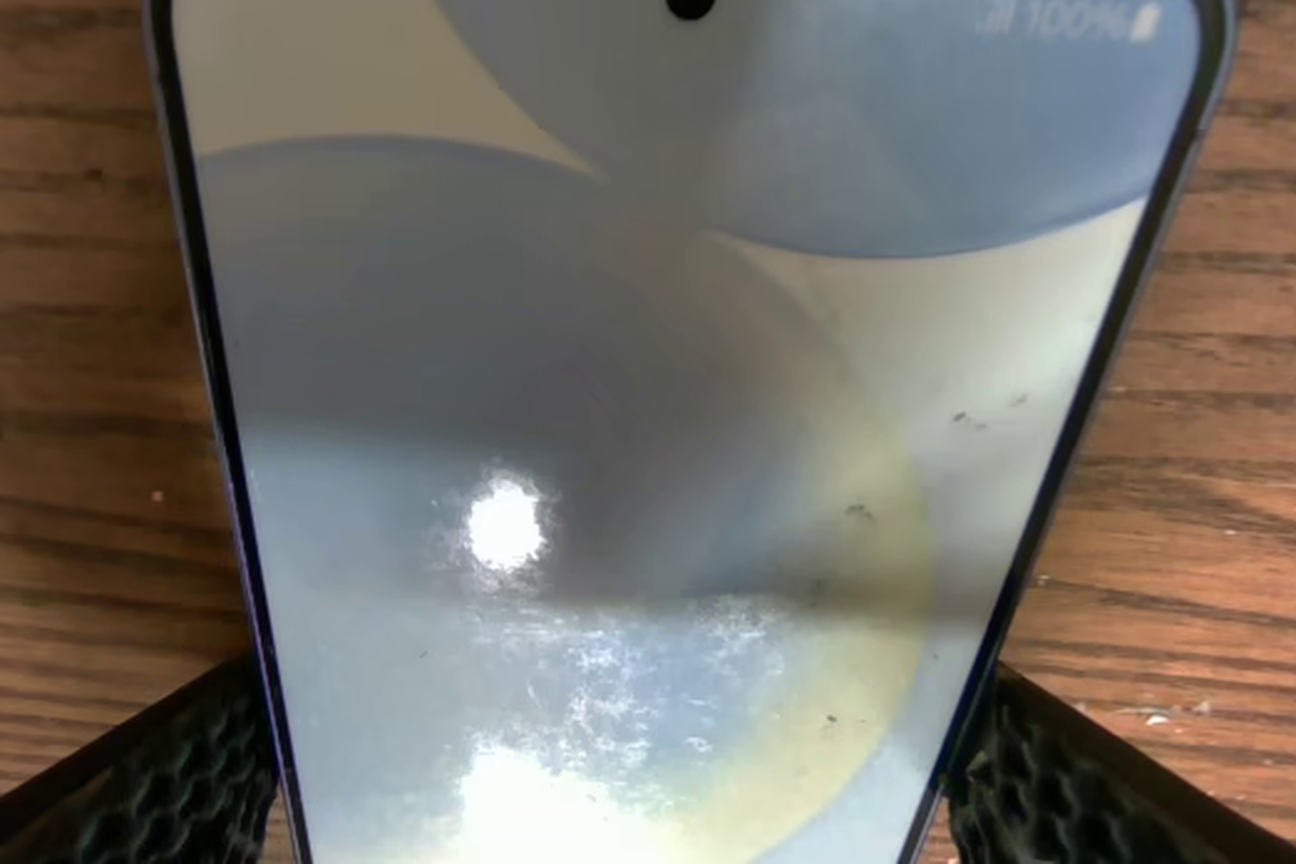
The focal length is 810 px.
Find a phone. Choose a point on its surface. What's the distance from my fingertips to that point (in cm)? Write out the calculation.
Where the fingertips would meet: at (572, 704), depth ≈ 9.5 cm
Phone: at (674, 242), depth ≈ 6.1 cm
Ahead = object depth - fingertip depth = 6.1 - 9.5 = -3.4 cm
Right of the fingertips ≈ 0.8 cm
Down from the fingertips ≈ -4.7 cm
Distance = √(ahead² + right² + down²) = √((-3.4)² + 0.8² + (-4.7)²) = 5.9 cm
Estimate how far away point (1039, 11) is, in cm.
5.3
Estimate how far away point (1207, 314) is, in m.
0.07
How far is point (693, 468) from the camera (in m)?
0.07
